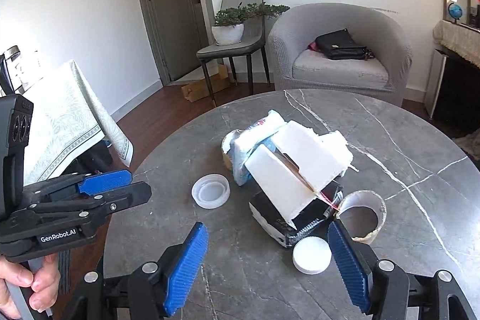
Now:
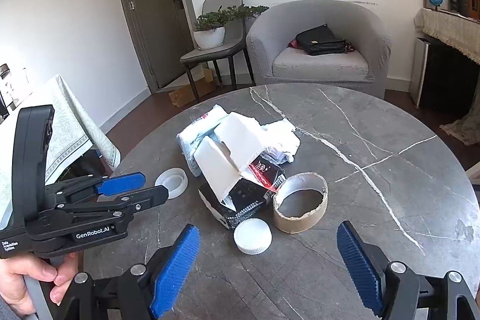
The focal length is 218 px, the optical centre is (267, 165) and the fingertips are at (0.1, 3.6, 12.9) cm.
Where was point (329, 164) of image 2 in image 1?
[377, 180]
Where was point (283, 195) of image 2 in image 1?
[341, 212]
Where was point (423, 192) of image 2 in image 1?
[459, 212]
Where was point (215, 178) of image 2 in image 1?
[278, 193]
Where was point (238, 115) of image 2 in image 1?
[298, 125]
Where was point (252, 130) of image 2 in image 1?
[319, 143]
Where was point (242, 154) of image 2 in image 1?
[316, 171]
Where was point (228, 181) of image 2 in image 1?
[297, 198]
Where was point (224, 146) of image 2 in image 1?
[287, 158]
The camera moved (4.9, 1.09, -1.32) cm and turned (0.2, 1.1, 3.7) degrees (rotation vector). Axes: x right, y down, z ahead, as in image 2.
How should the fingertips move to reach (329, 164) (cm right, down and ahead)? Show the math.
In image 1: (377, 180)
Lens distortion: too large to triangulate
Depth by eye ≈ 22.8 cm
Right of the camera ≈ 6.7 cm
Down from the camera ≈ -0.1 cm
From the fingertips = (right, down, depth) - fingertips = (6.7, -0.1, 22.8) - (0.1, 3.6, 12.9) = (6.6, -3.7, 9.9) cm
Between the fingers? no
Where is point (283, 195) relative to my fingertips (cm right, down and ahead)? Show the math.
In image 1: (341, 212)
Lens distortion: small
With the camera's turn undone = (341, 212) rotated by (-0.2, -1.1, -3.7) degrees = (339, 208)
Disparity in x = 339 - 283 = 56 px
Pixels from centre = 339 - 267 = 72 px
Depth = (focal length × move right - pixels from centre × move ahead) / disparity = (218 × 4.9 - 72 × (-1.32)) / 56 = (1068.2 - (-95.04)) / 56 = 1163.24 / 56 = 20.8 cm
Right of the camera = (x - centre x) × depth / focal length = (283 - 267) × 20.8 / 218 = 1.5 cm
Down from the camera = (y - centre y) × depth / focal length = (195 - 165) × 20.8 / 218 = 2.9 cm
From the fingertips = (right, down, depth) - fingertips = (1.5, 2.9, 20.8) - (0.1, 3.6, 12.9) = (1.4, -0.7, 7.9) cm
Between the fingers? no
